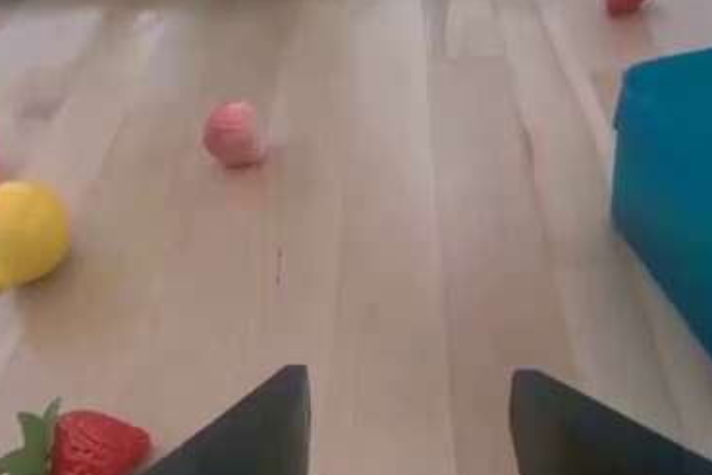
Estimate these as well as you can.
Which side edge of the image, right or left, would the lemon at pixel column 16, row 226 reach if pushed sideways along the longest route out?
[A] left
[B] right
[B]
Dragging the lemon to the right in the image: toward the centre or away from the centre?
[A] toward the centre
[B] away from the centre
[A]
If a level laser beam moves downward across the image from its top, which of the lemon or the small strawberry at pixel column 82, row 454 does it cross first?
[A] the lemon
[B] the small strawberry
[A]
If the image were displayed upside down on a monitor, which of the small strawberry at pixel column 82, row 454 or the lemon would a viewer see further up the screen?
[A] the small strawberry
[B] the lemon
[A]
